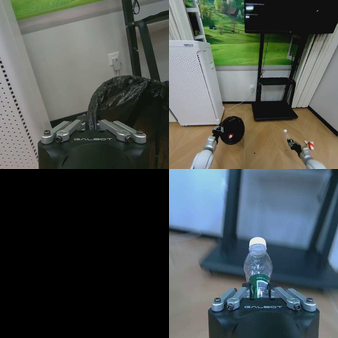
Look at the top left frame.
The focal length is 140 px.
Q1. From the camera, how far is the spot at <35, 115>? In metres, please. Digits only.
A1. 0.519

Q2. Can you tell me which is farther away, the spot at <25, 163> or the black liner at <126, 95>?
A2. spot at <25, 163>

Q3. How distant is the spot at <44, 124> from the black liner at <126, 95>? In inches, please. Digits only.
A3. 20.4

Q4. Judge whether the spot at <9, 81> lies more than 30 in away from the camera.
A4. no

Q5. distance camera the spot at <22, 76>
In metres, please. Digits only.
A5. 0.490

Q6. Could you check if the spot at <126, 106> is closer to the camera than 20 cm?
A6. no

